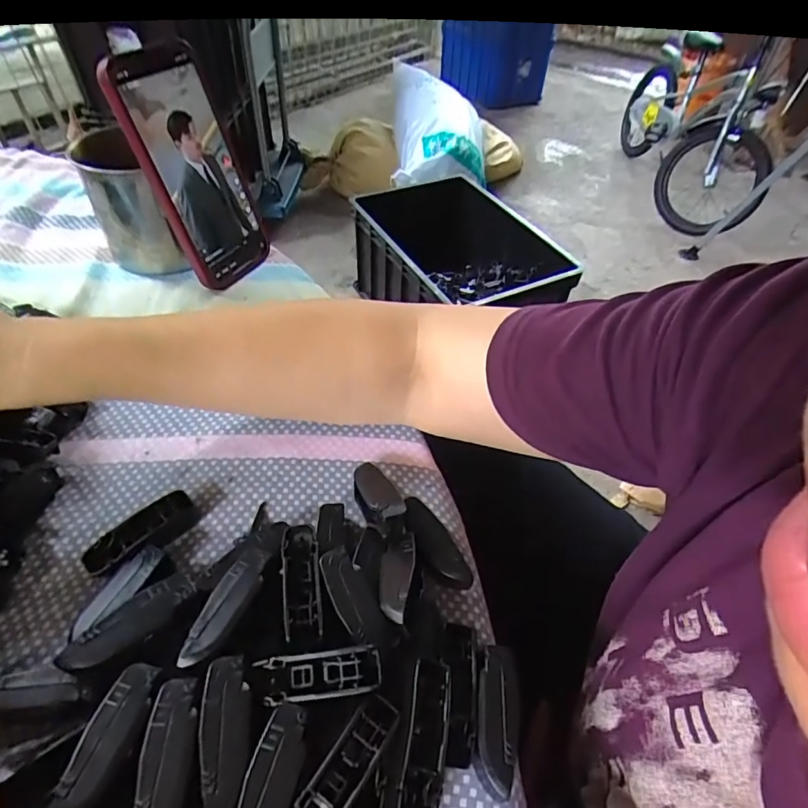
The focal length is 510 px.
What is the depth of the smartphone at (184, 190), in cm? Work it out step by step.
Edge pixels: (133, 50), (245, 277)
True span across the line of sight ≈ 18.9 cm
Apparent span = sqrt((245 - 133)^2 + (277 - 50)^2) = 253 px
Depth = focal length * true span / apparent span = 510 * 18.9 / 253 = 38.1 cm
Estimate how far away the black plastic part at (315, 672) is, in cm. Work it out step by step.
Edge pixels: (249, 682), (381, 666)
True span across the line of sight ≈ 5.3 cm
Apparent span = sqrt((381 - 249)^2 + (682 - 666)^2) = 133 px
Depth = focal length * true span / apparent span = 510 * 5.3 / 133 = 20.3 cm
